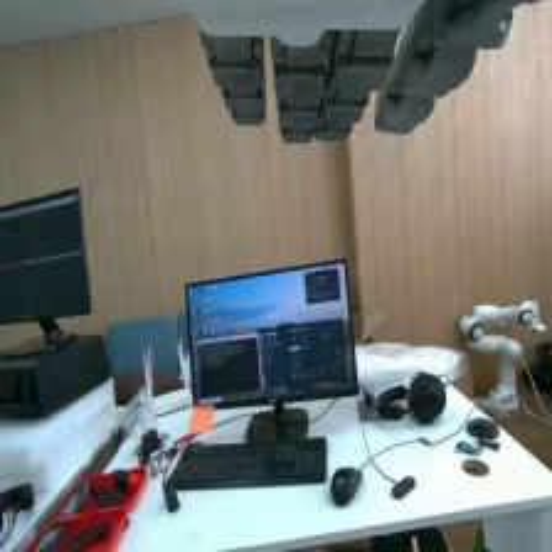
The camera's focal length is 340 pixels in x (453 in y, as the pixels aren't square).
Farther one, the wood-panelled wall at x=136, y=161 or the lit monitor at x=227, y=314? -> wood-panelled wall
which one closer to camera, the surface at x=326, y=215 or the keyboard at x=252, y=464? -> keyboard at x=252, y=464
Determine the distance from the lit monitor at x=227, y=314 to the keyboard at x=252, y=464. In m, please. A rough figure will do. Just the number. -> 0.4
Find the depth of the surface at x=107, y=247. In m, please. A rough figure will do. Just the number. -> 2.9
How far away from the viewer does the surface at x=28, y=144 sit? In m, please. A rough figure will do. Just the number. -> 2.8
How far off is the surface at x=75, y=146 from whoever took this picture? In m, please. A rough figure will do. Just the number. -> 2.8
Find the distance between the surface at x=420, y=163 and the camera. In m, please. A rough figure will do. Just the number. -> 2.5
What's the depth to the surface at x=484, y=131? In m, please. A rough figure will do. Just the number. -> 2.6
